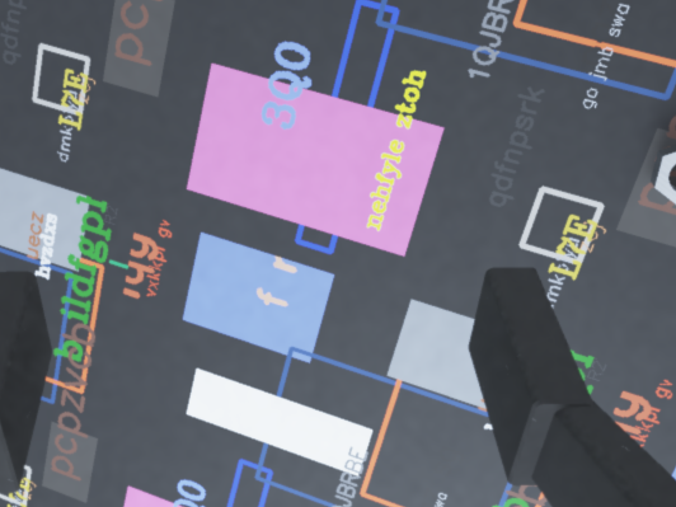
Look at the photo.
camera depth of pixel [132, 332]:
30.5 cm
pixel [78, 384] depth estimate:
31.7 cm
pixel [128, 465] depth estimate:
32.5 cm
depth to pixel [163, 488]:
32.5 cm
